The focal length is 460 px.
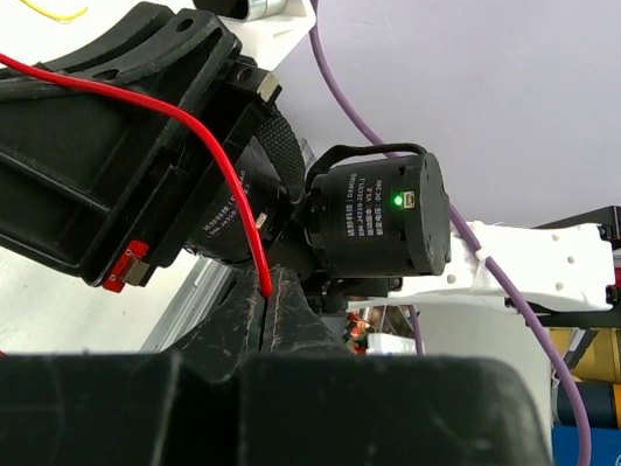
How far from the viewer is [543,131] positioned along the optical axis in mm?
666

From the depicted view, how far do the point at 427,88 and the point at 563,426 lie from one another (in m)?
2.11

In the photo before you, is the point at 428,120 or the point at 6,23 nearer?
the point at 6,23

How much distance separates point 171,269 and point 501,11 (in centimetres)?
49.9

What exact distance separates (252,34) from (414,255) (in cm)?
11.5

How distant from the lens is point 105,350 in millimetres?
434

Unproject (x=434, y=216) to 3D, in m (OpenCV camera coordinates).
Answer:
(0.057, -0.008, 0.215)

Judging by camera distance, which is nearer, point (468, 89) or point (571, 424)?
point (468, 89)

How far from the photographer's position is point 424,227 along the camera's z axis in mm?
198

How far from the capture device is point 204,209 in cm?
16.9

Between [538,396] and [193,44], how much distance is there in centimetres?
261.4

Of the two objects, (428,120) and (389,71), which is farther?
(428,120)

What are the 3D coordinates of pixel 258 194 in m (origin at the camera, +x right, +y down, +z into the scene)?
(-0.024, -0.018, 0.210)

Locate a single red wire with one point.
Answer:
[99, 84]

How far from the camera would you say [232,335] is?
0.290 feet

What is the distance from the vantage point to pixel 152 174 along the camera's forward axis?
0.16 meters

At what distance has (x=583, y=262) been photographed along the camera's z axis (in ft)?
1.13

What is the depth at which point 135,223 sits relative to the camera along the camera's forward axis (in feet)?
0.50
